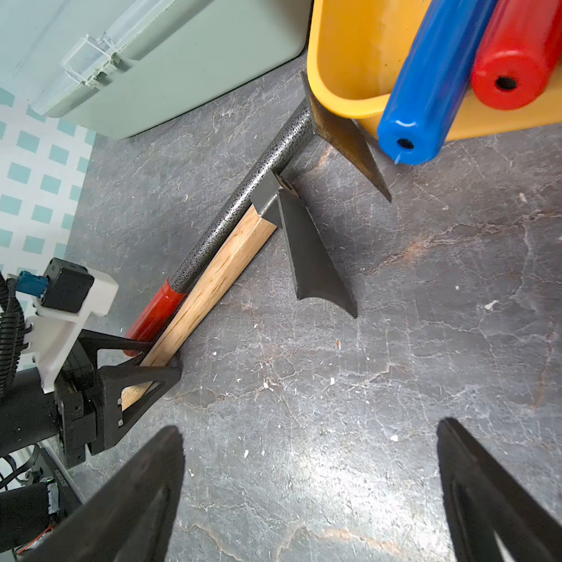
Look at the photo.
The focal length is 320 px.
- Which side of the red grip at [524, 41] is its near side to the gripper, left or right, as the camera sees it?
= left
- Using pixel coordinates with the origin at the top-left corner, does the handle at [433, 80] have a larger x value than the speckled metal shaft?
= yes
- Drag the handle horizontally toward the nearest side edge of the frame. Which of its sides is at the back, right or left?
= left
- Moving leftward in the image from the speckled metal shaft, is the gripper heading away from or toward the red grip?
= away from
